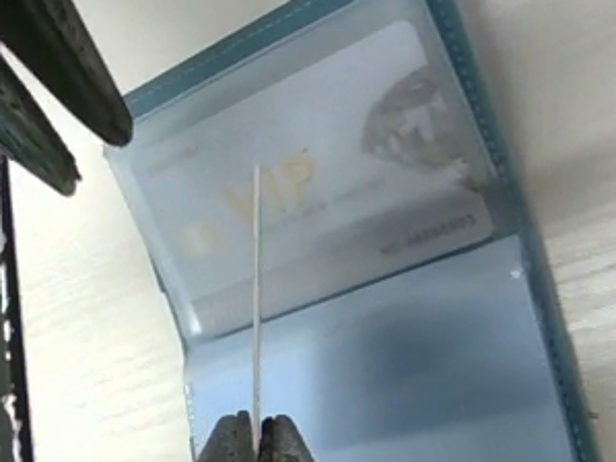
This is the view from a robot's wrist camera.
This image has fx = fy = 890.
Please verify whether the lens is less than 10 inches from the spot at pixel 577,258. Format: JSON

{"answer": true}

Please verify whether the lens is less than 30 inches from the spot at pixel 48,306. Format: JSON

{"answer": true}

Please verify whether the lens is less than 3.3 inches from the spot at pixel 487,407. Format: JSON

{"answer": false}

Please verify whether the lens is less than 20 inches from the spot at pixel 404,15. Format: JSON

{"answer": true}

